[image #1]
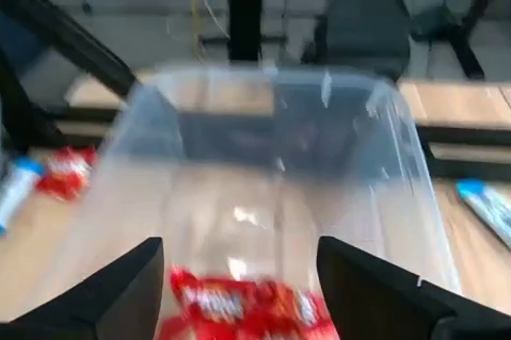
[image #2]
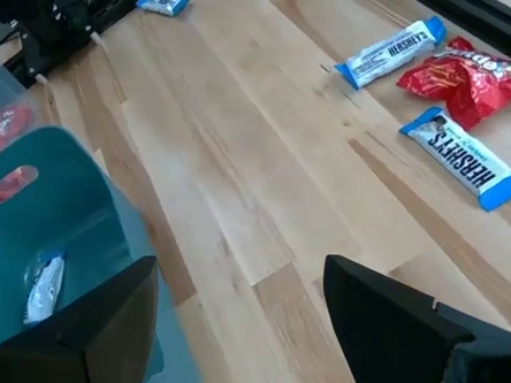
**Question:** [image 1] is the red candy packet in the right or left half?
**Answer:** left

